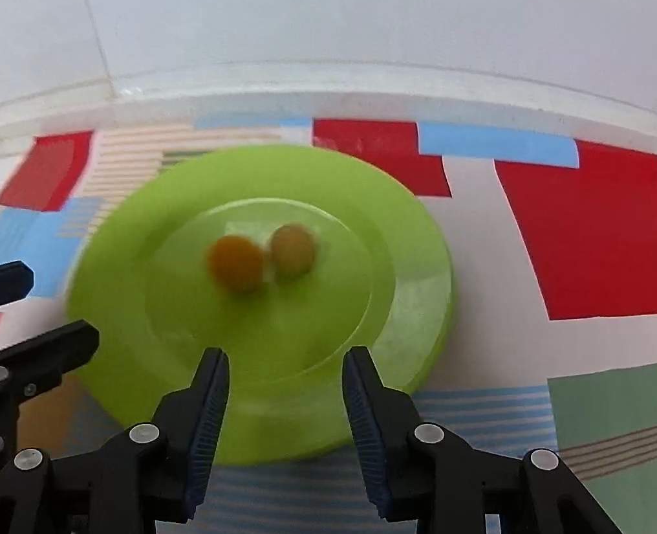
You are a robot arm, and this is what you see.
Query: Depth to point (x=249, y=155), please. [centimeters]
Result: approximately 27.5 cm
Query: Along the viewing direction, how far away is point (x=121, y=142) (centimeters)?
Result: approximately 31.0 cm
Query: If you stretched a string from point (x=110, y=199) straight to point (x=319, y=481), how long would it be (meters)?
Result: approximately 0.256 m
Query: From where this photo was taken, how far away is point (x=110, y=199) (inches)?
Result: approximately 11.0 in
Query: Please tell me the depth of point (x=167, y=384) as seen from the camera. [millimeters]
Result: approximately 177 mm
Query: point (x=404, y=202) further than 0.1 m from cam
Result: yes
